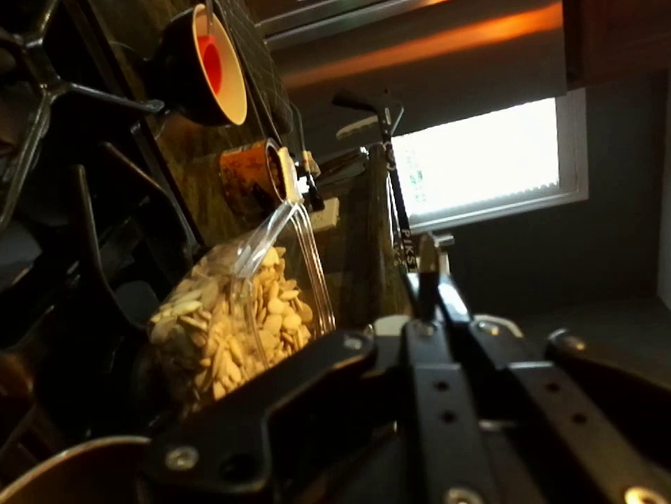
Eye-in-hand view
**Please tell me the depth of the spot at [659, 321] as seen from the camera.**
305.6 centimetres.

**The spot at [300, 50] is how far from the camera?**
198.4 centimetres.

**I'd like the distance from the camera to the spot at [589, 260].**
313.4 centimetres.

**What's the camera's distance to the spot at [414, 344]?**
12.1 centimetres.

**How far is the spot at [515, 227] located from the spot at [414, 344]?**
317.0 centimetres.

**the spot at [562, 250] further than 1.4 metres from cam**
Yes.

